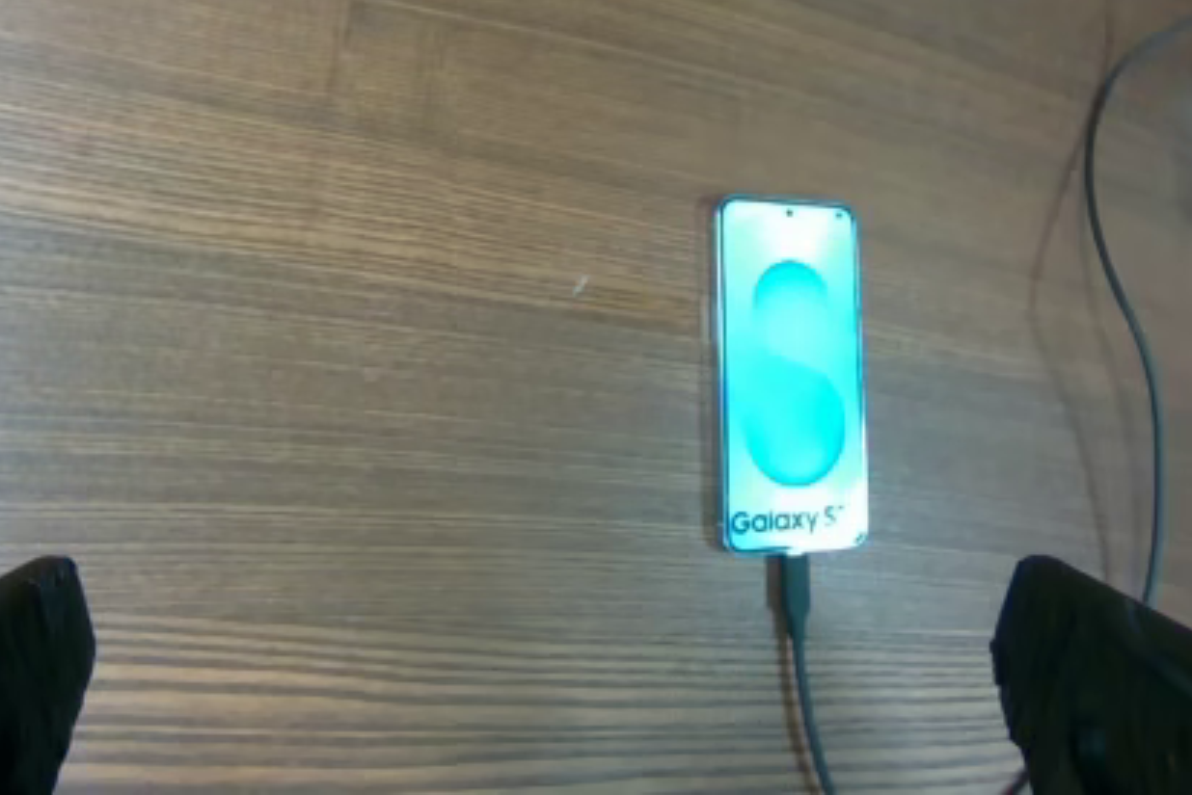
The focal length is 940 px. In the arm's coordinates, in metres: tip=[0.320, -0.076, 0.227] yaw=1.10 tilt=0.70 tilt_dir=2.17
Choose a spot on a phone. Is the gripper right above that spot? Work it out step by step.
Phone: at (791, 345)
Spot straight below the gripper: (281, 468)
Offset right in the picture ~ 0.204 m
Offset up in the picture ~ 0.049 m
Picture right, in the arm's axes = (cos(yaw), sin(yaw)) = (cos(1.10), sin(1.10)) = (0.454, 0.891)
Picture up, in the arm's axes = (-sin(yaw), cos(yaw)) = (-0.891, 0.454)
Move = offset right * picture right + offset up * picture up = 0.204 * (0.454, 0.891) + 0.049 * (-0.891, 0.454) = (0.049, 0.204) m
New position = tip + move = (0.320, -0.076) + (0.049, 0.204) = (0.369, 0.128) m
Length of the move = sqrt(0.049**2 + 0.204**2) = 0.210 m
Lined up (within 0.02 m)? 0.210 >= 0.02, so no
